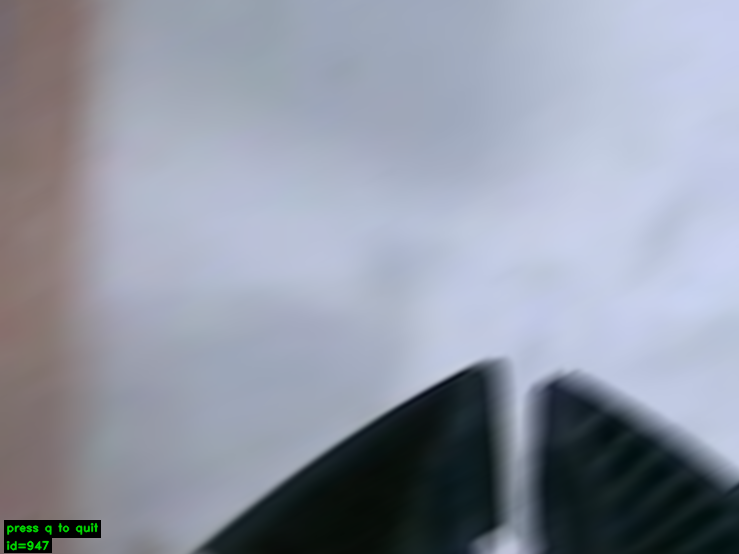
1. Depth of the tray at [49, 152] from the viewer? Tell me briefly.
About 14.5cm from the camera.
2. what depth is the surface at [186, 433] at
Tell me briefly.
About 16.5cm.
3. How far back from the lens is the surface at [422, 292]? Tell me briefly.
15.2cm from the camera.
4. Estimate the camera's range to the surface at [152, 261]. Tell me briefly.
The depth is 15.7cm.
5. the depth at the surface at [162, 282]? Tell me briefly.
About 15.8cm.
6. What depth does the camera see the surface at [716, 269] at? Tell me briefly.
Maybe 14.4cm.
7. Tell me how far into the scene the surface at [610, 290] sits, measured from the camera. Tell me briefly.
Approximately 14.8cm.
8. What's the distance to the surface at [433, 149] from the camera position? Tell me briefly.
14.6cm from the camera.
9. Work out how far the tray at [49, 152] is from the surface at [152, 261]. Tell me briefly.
It's about 2.0cm.
